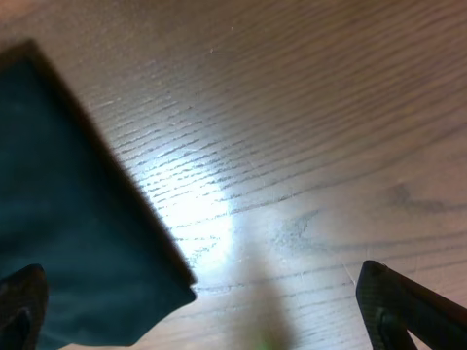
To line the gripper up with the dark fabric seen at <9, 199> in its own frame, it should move 5.1 in left and 1.3 in down.
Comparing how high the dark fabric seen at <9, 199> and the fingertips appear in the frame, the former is higher.
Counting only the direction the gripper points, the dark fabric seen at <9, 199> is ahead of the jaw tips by 4.5 in.
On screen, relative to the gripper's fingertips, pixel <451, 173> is higher.
